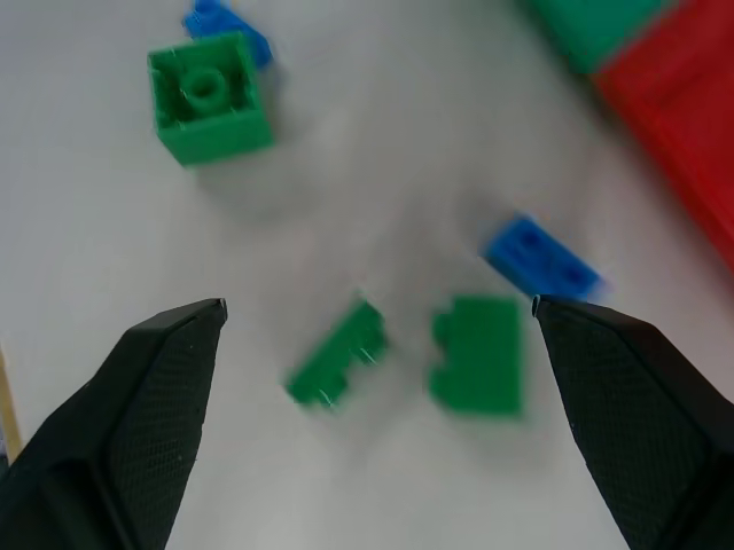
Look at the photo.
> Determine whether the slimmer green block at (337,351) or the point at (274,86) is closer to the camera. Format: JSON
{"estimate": "slimmer green block at (337,351)"}
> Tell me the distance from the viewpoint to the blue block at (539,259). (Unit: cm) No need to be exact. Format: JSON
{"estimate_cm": 14}
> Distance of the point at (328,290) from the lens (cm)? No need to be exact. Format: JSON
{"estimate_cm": 15}
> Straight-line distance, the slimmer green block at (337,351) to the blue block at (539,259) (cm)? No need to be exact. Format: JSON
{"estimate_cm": 7}
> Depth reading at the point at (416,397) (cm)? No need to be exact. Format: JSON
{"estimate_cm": 14}
